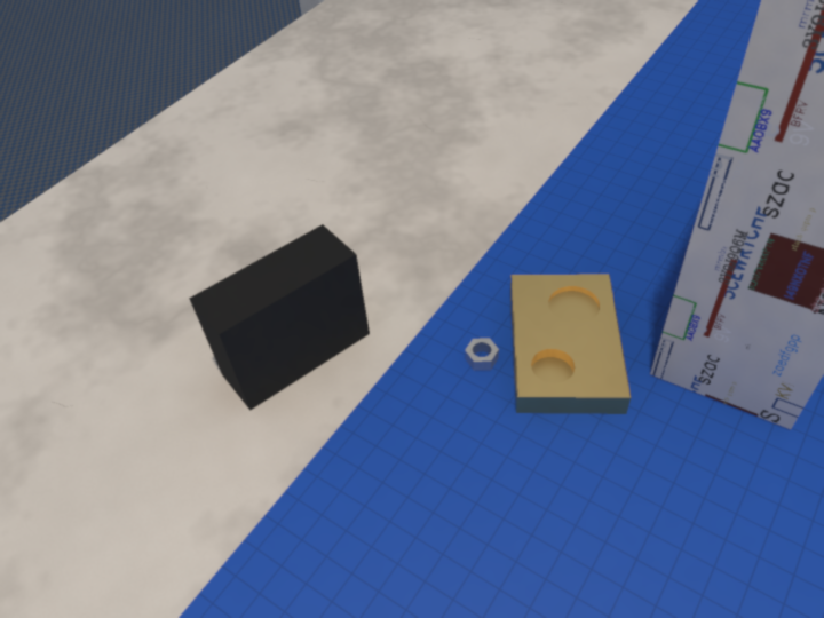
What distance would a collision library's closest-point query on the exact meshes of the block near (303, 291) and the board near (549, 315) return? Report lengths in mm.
66
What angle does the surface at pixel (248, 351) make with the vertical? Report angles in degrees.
0
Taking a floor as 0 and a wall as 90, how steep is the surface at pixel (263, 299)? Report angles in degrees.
1
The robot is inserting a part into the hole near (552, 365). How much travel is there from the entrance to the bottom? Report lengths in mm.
6
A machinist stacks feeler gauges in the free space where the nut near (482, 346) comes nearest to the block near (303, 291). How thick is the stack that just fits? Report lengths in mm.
47
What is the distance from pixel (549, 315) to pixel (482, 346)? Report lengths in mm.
33
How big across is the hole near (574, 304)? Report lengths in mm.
23
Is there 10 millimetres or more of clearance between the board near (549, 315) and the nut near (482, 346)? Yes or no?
no
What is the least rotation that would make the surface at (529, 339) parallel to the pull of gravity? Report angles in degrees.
90
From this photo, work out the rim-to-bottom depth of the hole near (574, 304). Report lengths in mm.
3
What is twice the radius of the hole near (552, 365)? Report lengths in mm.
18
